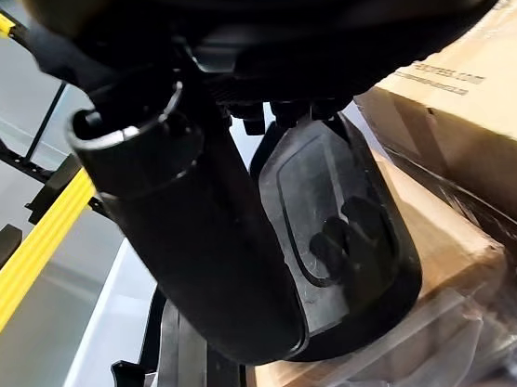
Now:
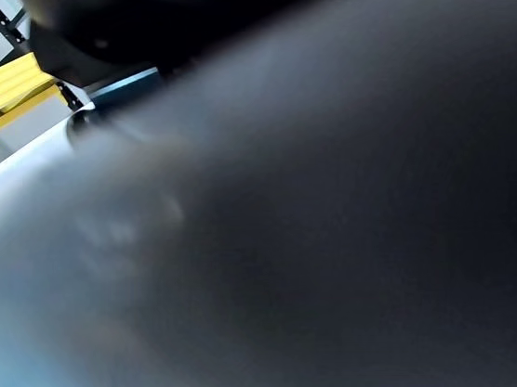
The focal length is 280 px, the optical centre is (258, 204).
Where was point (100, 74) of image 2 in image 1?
on the gripper
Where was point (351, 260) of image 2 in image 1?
out of view
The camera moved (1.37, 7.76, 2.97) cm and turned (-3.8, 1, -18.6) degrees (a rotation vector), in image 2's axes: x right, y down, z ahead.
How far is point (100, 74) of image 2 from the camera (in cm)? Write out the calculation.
Same point in image 1: it moves with the camera, so can't triangulate
Estimated depth: about 7.8 cm
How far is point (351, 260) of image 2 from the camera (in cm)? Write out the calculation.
Same point in image 1: out of view, so can't triangulate
Estimated depth: about 5.1 cm
